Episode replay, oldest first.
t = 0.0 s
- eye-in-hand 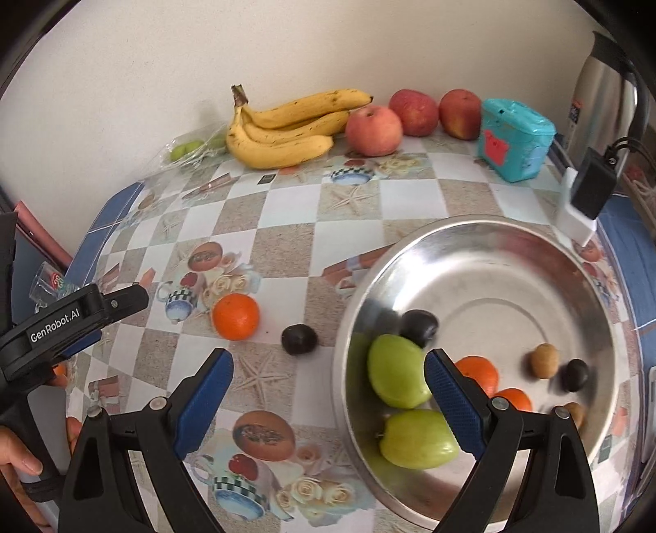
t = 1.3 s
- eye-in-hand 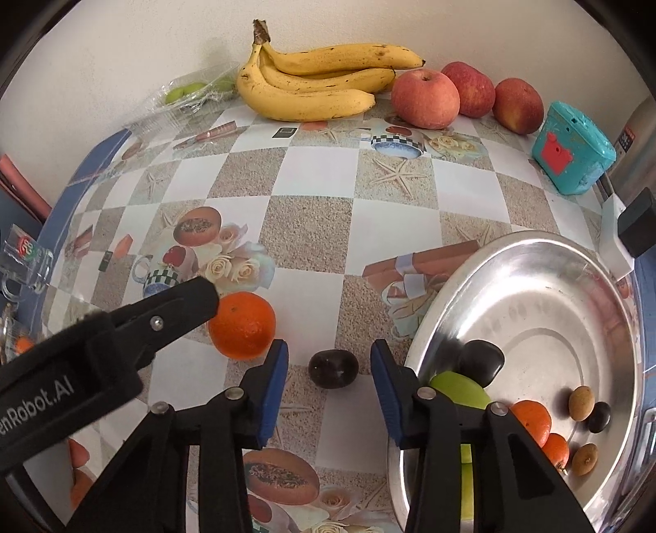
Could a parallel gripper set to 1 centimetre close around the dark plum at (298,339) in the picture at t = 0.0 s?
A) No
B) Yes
A) No
